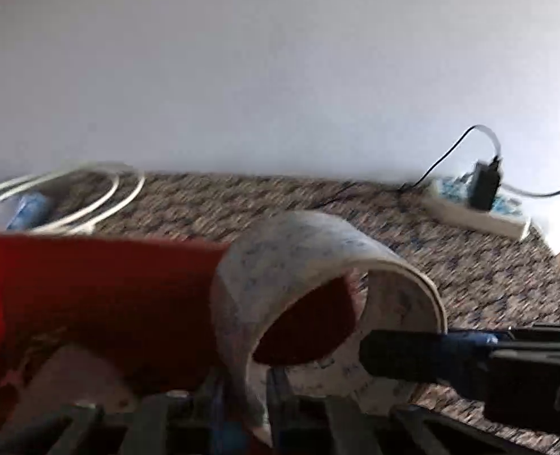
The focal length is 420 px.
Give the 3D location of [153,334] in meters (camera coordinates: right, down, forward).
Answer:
(-0.101, 0.085, 0.318)

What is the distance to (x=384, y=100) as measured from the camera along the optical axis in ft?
2.12

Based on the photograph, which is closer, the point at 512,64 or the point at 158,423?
the point at 158,423

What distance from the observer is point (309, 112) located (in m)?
0.65

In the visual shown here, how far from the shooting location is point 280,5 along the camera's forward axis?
0.56 metres

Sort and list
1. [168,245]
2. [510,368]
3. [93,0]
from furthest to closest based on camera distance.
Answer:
[93,0]
[168,245]
[510,368]

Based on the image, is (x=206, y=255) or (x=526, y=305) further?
(x=526, y=305)

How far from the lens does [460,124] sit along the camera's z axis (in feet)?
2.18

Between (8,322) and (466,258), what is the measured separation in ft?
1.79

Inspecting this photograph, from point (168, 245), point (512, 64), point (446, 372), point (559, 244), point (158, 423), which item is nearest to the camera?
point (158, 423)

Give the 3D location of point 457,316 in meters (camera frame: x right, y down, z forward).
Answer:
(0.201, 0.095, 0.435)

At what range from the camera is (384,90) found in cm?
63.7

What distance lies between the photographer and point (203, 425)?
89 millimetres

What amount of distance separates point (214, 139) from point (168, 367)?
0.42 metres

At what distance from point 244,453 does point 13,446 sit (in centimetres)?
22.1

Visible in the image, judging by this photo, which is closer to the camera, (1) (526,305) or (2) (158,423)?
(2) (158,423)

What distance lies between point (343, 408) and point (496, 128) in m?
0.72

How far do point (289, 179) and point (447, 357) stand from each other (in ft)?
1.84

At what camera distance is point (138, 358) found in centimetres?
32.9

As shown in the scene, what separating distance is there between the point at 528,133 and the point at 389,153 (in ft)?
0.93

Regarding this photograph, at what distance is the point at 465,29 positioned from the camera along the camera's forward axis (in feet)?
1.90

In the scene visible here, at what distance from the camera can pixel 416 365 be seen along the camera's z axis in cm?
15.0

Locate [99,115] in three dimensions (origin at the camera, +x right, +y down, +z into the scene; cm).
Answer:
(-29.2, -19.1, 62.8)
